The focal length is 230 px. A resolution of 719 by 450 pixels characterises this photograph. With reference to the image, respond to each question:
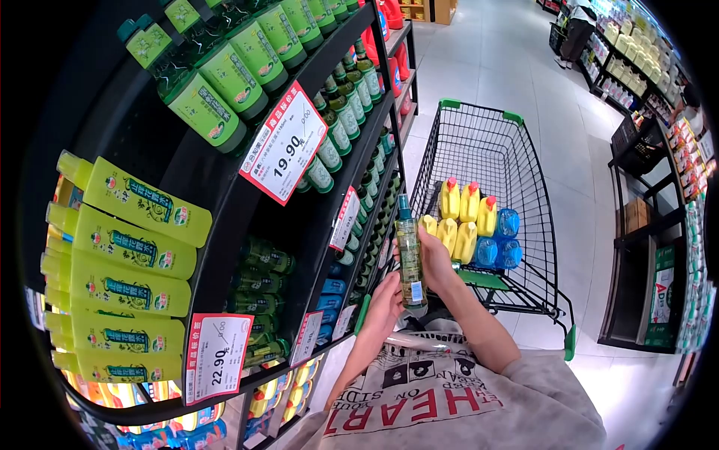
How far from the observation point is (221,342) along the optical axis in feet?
0.724

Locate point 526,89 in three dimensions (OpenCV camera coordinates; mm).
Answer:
(1640, -1476, 1693)

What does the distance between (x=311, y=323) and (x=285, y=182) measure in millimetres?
338

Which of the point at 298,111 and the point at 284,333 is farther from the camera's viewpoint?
the point at 284,333

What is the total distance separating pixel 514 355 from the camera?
302 mm

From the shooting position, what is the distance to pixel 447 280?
382mm

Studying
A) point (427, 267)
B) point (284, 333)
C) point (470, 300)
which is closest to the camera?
point (470, 300)

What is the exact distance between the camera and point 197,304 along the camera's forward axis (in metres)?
0.184

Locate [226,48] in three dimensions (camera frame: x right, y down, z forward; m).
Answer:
(-0.157, -0.194, 0.153)

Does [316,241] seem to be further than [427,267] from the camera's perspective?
Yes

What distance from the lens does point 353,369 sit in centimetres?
35.7

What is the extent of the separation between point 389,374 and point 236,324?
262 mm

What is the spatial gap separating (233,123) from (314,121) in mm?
120

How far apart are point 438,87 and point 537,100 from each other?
3.544 feet

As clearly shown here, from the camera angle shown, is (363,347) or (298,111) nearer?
(298,111)

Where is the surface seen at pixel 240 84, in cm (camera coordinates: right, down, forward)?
(-15.4, -16.8, 19.6)

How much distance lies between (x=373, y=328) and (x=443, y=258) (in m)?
0.173

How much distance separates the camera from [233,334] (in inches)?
9.48

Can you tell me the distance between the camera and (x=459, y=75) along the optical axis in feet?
6.103

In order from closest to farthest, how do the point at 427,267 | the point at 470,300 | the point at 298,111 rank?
the point at 298,111 → the point at 470,300 → the point at 427,267

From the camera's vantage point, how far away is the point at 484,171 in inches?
38.43

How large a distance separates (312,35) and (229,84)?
0.170 meters

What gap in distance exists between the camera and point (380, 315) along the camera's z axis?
1.250ft
